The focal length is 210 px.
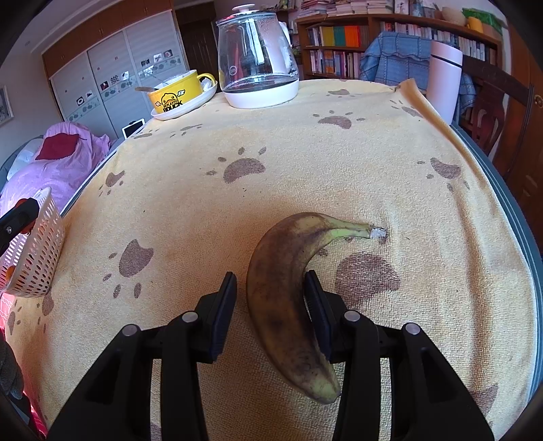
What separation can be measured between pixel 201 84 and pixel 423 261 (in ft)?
1.777

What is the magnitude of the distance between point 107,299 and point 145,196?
0.418 feet

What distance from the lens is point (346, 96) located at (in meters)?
0.322

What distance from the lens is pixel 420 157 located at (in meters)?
0.186

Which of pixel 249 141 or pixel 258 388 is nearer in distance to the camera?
pixel 258 388

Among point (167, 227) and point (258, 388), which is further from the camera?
point (167, 227)

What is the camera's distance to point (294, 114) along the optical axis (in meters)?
0.277

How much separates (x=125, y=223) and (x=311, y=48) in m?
1.928

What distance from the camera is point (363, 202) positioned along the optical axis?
0.516ft

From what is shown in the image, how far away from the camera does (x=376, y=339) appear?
0.199 ft

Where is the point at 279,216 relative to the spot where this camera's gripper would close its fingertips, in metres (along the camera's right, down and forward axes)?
(0.006, -0.042, 0.032)

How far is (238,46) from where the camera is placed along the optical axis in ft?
0.853

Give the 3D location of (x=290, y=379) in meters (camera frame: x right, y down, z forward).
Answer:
(0.010, 0.071, 0.076)

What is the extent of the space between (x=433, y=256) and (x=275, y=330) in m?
0.121

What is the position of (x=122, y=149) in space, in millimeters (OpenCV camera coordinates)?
(-292, -147, 319)

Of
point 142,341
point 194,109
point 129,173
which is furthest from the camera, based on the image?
point 194,109

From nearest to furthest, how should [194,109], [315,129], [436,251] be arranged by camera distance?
[436,251], [315,129], [194,109]

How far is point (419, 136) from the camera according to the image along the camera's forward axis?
0.213 meters

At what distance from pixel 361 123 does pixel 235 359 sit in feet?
0.943

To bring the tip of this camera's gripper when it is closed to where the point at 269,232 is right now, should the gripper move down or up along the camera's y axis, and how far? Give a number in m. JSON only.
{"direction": "up", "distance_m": 0.031}

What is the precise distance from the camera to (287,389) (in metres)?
0.084

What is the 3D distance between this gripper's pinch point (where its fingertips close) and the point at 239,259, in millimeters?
28

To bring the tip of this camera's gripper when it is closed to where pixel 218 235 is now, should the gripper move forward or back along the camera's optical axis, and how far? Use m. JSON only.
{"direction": "forward", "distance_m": 0.030}

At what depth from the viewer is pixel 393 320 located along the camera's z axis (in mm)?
97

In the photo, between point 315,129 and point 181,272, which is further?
point 315,129

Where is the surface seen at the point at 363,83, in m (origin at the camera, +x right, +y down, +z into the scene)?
(0.206, -0.307, 0.348)

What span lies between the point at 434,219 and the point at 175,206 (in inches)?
9.35
